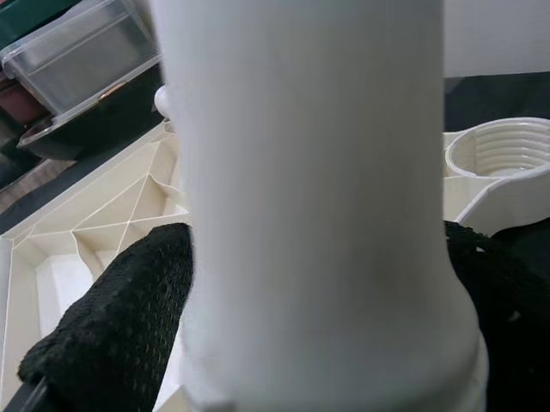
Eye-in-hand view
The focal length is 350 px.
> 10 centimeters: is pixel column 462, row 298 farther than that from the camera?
Nope.
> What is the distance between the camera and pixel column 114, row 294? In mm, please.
61
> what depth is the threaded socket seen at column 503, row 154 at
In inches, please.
8.5
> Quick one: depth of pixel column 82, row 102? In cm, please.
67.9
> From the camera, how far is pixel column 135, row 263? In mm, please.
69
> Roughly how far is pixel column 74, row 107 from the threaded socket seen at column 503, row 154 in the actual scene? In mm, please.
726
